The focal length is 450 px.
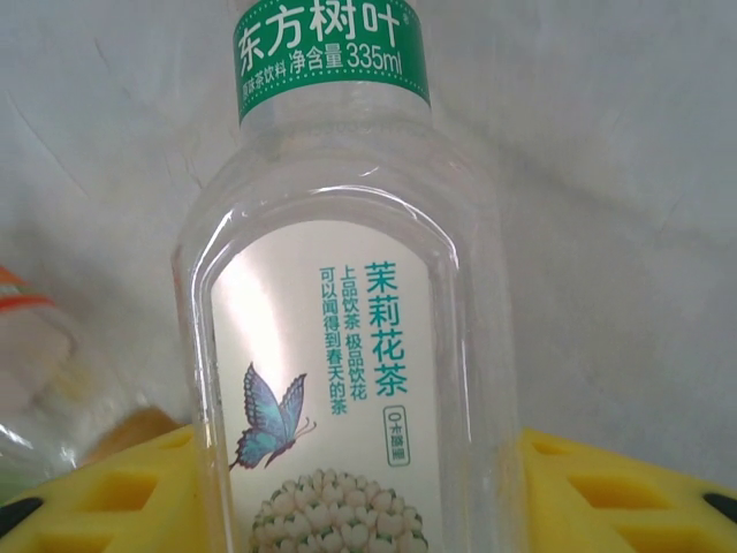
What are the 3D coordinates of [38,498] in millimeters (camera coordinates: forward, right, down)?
(63, -45, 31)

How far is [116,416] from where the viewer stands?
0.183m

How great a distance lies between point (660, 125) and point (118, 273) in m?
0.257

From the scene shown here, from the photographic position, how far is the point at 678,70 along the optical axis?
214 millimetres

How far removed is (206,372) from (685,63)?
25.9 centimetres

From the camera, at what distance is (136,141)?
0.226 meters

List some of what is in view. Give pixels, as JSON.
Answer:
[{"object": "clear plastic bottle", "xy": [346, 345]}]

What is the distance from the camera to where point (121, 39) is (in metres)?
0.248

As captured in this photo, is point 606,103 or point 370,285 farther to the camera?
point 606,103

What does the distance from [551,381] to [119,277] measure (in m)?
0.190

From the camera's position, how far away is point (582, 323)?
18.1cm

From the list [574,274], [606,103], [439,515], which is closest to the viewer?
[439,515]

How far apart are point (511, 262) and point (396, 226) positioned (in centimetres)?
14.1

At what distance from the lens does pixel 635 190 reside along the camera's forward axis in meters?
0.197

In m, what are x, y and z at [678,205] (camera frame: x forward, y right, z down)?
(0.193, 0.136, -0.031)

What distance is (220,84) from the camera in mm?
233

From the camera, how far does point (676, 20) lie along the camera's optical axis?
0.731 feet

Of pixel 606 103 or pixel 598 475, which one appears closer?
pixel 598 475
